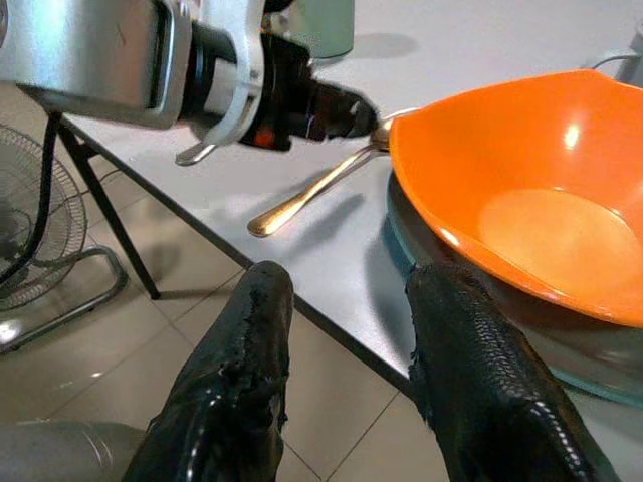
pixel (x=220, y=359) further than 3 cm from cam yes
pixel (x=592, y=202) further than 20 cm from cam yes
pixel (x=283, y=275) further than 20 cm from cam no
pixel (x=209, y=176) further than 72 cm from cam no
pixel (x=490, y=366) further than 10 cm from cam no
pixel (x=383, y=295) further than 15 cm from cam yes
